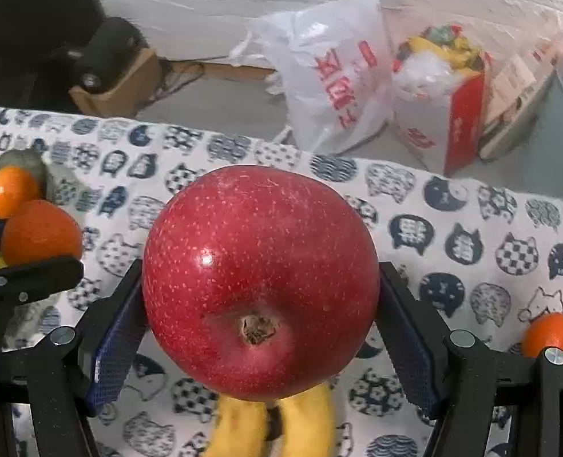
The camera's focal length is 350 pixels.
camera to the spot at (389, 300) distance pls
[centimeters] Depth: 9.7 cm.
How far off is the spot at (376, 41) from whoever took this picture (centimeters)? Around 61.2 cm.
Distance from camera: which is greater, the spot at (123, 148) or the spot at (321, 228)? The spot at (123, 148) is deeper.
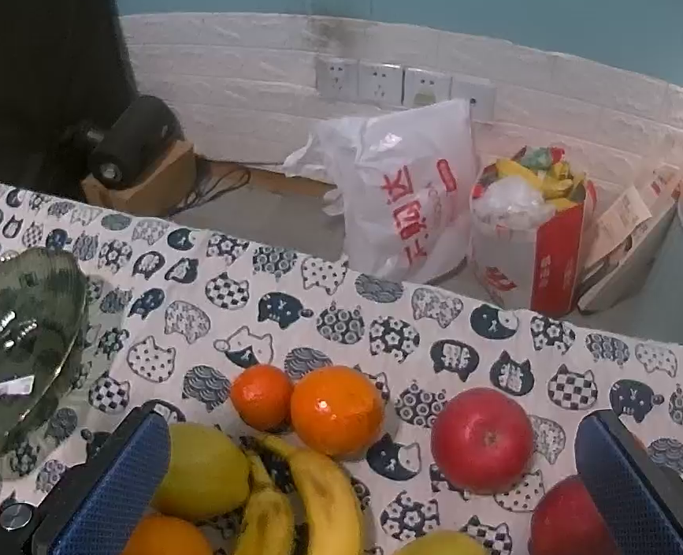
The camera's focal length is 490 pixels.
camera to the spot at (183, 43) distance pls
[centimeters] Depth: 92.0 cm.
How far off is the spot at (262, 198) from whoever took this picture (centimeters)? Around 109.2 cm.
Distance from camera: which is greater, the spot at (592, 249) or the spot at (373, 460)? The spot at (592, 249) is deeper.
